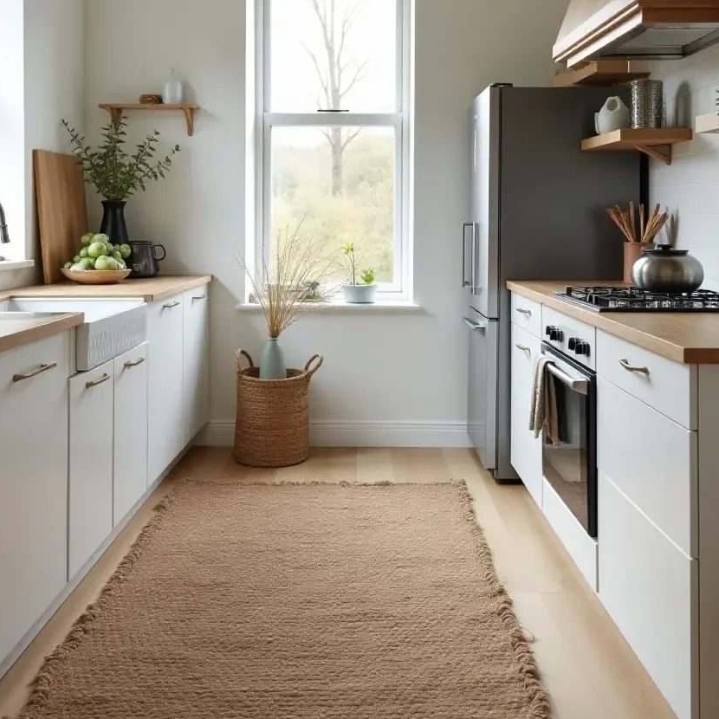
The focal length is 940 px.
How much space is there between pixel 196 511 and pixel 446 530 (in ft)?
3.23

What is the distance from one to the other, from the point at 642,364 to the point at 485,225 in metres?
2.04

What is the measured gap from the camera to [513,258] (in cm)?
409

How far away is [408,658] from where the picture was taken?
243 cm

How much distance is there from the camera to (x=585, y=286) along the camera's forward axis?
3.65 meters

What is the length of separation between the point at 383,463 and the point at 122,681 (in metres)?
2.33

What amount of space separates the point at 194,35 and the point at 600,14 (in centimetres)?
242

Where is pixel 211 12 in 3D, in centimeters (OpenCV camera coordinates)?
(-74, -173, 464)

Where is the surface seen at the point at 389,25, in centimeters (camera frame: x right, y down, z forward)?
(16, -175, 489)

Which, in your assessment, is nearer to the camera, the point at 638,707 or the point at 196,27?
the point at 638,707

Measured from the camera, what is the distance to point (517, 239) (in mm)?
4079

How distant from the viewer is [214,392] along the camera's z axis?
4.85 m

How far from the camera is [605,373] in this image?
253 centimetres

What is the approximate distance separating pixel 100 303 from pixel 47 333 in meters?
1.03

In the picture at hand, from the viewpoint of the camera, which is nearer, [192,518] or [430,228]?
[192,518]

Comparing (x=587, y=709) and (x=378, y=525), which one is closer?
(x=587, y=709)

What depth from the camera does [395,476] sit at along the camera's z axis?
4.30 m

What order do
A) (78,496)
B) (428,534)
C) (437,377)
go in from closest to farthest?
1. (78,496)
2. (428,534)
3. (437,377)

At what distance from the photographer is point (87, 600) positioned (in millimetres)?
2832

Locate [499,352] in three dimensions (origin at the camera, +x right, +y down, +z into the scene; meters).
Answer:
(0.61, -0.03, 4.12)

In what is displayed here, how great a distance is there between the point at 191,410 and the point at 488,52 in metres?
2.27

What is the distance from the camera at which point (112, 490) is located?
307 cm

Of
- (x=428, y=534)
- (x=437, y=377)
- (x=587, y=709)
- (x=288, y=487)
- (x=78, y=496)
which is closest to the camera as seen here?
(x=587, y=709)
